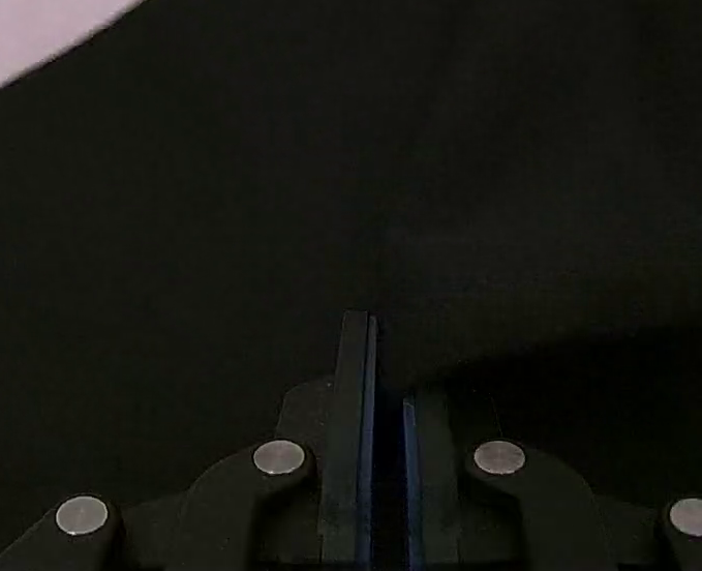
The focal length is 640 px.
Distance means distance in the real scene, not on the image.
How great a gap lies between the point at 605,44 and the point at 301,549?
138 mm

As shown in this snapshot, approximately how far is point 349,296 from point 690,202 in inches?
3.41

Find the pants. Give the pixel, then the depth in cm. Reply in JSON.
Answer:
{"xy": [391, 137], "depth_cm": 16.8}

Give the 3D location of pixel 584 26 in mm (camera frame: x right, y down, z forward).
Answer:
(62, -66, 149)

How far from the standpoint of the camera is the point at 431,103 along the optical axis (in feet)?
0.54

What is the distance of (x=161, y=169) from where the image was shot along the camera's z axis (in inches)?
7.50

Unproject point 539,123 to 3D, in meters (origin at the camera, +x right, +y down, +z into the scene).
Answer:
(0.047, -0.039, 0.149)

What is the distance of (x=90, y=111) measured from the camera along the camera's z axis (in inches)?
8.21

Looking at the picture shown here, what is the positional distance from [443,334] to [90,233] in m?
0.13

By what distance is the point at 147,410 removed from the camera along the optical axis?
176 mm

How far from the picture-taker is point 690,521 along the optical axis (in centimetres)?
6.8

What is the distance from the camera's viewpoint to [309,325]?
0.17m

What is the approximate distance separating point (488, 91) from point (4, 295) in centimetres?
17.6

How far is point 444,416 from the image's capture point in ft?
0.32

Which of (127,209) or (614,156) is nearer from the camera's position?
(614,156)

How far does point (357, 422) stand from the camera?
93 mm

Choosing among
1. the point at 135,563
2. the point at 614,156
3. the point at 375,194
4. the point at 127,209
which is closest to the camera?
the point at 135,563

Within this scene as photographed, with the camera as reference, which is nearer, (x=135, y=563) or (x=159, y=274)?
(x=135, y=563)
